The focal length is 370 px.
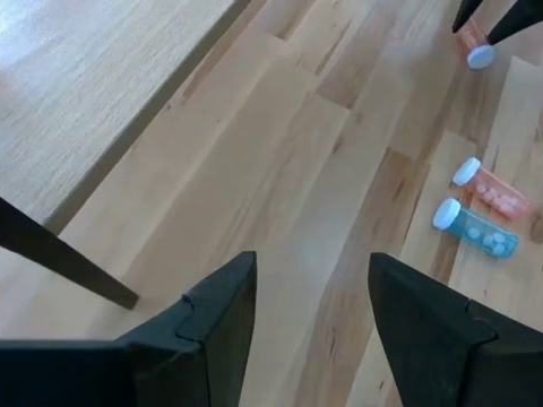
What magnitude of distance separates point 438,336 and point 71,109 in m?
0.147

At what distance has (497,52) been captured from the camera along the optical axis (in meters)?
0.393

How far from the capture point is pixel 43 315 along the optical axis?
248 mm

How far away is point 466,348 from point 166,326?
50 mm

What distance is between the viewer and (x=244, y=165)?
0.307 m

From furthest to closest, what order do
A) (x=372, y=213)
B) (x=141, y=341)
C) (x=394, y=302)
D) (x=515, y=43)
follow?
(x=515, y=43)
(x=372, y=213)
(x=394, y=302)
(x=141, y=341)

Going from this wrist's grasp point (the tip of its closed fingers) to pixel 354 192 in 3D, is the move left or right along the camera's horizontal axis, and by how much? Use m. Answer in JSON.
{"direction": "right", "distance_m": 0.056}

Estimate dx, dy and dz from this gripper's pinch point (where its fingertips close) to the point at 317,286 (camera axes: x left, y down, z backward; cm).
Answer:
(-2.0, 4.2, -16.4)

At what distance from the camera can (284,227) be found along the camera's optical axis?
289 mm

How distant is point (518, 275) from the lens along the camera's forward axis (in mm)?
291

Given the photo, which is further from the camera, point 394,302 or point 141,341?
point 394,302

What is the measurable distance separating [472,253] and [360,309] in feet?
0.360

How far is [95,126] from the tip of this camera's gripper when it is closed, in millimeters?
101

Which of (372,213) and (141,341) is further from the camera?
(372,213)

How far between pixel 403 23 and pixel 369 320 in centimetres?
32.1

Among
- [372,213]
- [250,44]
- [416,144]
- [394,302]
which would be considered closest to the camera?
[394,302]

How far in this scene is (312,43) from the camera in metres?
0.370

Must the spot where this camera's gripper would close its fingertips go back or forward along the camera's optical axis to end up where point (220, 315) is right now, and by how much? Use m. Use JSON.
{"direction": "back", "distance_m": 0.043}

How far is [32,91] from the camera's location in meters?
0.146

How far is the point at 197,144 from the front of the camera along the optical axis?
0.310 m

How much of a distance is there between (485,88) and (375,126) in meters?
0.140

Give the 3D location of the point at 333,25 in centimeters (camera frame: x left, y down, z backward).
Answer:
(-6.5, -18.7, -38.3)

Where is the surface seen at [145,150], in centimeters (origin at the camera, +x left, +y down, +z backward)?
(10.3, -4.3, -30.3)

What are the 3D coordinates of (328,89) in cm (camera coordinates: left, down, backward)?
(-5.5, -10.8, -34.8)

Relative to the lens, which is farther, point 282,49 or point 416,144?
point 282,49

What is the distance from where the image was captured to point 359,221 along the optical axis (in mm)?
297

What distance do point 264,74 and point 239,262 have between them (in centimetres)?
28.7
